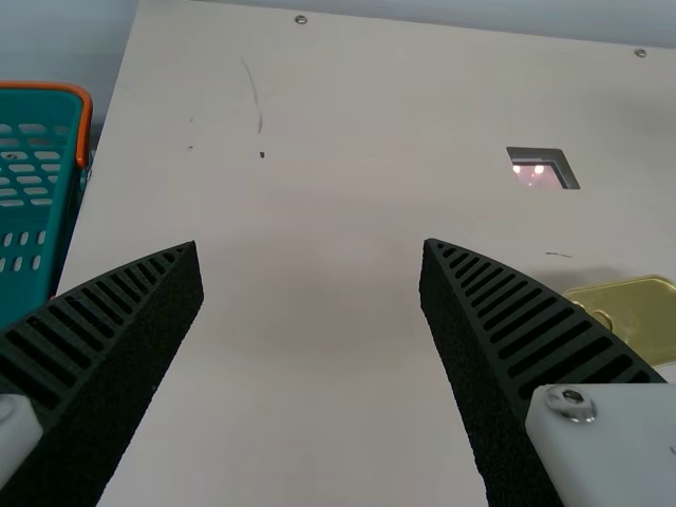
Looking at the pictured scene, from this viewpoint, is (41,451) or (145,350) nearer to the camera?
(41,451)

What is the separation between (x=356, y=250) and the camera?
309 millimetres

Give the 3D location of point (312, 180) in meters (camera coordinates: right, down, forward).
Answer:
(-0.021, -0.055, 0.338)

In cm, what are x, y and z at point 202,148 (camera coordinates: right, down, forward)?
(-11.2, -8.1, 33.9)

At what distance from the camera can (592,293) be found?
0.264 metres

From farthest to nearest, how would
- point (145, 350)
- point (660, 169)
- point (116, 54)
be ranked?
point (116, 54) > point (660, 169) > point (145, 350)

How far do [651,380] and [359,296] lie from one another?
0.220m

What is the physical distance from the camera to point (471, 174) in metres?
0.371

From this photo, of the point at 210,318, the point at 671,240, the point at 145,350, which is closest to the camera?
the point at 145,350

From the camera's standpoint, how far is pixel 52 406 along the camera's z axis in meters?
0.073

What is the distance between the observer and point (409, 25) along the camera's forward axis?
48.6 centimetres

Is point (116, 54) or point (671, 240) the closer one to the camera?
point (671, 240)

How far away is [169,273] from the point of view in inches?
4.50

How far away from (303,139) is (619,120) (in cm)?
35.7

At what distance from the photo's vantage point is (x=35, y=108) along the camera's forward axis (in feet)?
1.352

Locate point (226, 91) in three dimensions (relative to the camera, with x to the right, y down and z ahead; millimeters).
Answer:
(-103, -144, 379)

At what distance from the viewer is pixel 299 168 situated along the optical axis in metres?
0.343

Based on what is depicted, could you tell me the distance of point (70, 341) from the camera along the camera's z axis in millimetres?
85

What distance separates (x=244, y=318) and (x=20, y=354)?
0.192 metres

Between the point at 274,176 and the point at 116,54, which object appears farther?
the point at 116,54

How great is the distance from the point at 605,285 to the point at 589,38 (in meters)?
0.471

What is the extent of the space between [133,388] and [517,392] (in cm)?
8.2

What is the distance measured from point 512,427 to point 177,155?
32.3 cm
